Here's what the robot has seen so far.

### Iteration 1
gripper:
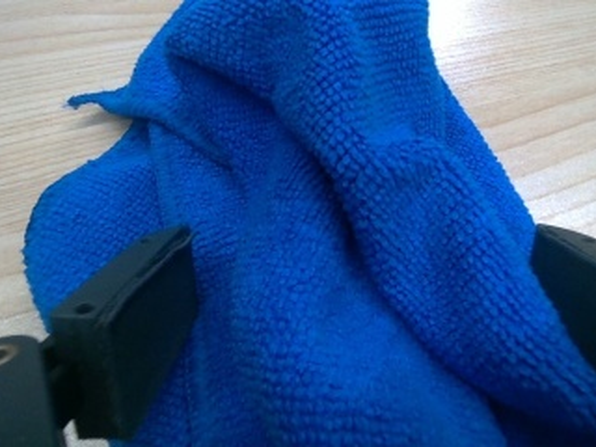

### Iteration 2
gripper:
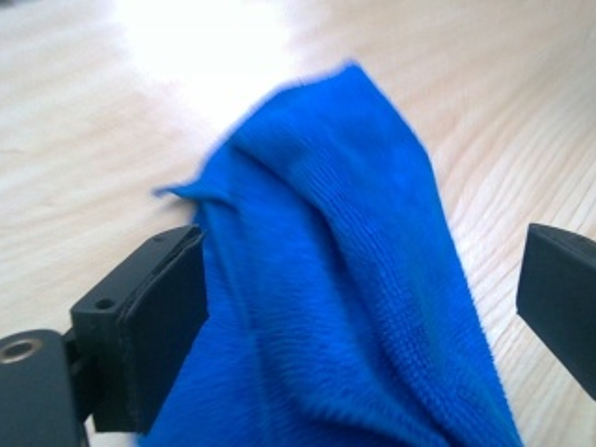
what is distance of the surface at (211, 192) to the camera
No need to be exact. It's 0.18 m away.
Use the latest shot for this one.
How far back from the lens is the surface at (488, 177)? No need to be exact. The camera is 0.20 m from the surface at (488, 177).
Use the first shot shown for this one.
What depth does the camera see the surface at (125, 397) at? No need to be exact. Somewhere near 0.06 m.
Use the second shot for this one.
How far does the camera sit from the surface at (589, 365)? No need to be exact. It's about 0.07 m away.
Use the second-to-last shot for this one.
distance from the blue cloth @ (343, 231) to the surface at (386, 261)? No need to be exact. Looks like 0.01 m.
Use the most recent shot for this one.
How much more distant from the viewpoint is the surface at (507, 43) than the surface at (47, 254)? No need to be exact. Around 0.10 m deeper.
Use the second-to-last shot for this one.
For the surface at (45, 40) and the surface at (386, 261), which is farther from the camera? The surface at (45, 40) is further away.
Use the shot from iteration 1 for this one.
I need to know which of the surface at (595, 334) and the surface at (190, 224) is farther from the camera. the surface at (190, 224)
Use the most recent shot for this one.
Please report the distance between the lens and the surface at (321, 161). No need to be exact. Roughly 0.15 m from the viewpoint.
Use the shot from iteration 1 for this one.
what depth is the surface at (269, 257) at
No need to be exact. 0.08 m from the camera.
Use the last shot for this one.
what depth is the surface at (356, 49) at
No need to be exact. 0.28 m from the camera.
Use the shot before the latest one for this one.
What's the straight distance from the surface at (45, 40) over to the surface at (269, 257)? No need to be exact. Roughly 0.14 m in a straight line.
